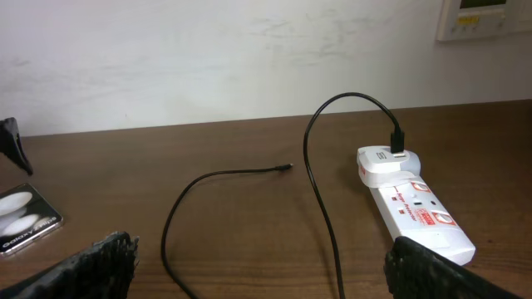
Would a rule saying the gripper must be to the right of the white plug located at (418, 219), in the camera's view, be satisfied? No
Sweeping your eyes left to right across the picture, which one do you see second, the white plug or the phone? The white plug
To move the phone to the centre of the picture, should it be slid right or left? Right
